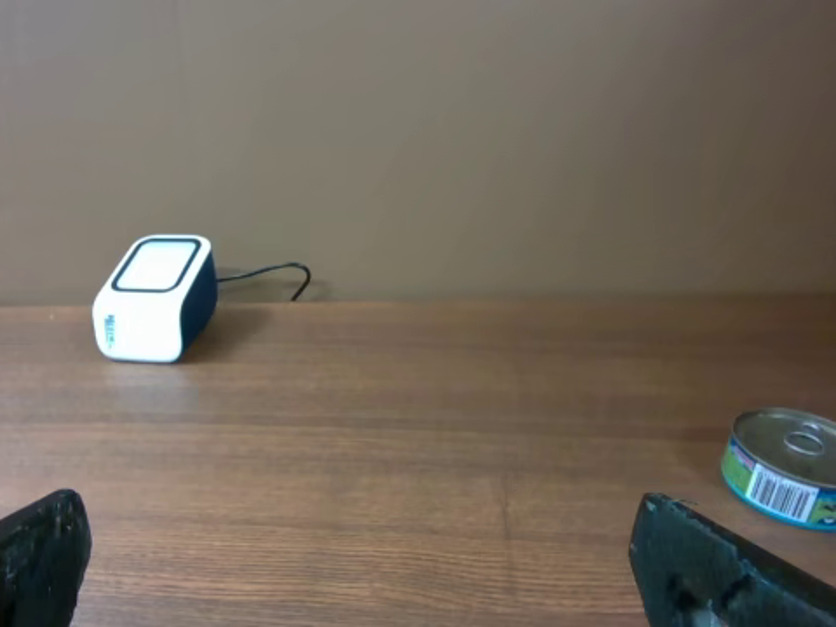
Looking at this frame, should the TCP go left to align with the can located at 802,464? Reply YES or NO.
NO
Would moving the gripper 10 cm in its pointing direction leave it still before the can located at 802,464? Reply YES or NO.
YES
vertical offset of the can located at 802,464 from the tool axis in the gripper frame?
down 14.8 cm
